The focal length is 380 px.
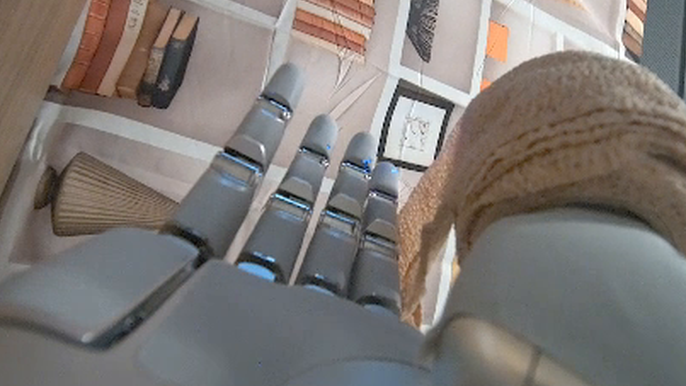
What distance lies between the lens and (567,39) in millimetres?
656

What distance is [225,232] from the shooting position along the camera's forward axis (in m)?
0.109

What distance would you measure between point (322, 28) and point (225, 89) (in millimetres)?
151

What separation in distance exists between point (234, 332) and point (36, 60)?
1.351 ft

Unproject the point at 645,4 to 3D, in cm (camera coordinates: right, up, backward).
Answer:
(58.9, 33.9, -72.8)

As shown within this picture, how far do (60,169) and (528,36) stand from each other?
0.673 meters

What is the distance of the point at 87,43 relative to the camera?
419 millimetres

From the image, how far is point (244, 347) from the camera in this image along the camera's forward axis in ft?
0.208

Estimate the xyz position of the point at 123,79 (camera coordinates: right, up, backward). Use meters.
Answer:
(-0.236, 0.113, -0.416)

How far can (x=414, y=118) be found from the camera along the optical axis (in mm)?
542

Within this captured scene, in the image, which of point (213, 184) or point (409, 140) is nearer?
point (213, 184)

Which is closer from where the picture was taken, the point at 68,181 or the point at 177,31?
the point at 68,181

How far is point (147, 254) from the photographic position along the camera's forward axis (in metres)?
0.075

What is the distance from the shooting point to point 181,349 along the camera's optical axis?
0.059 metres

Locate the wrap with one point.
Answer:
(586, 152)

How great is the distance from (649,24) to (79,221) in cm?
184.4

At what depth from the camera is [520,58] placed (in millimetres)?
616

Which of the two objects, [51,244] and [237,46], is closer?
[51,244]
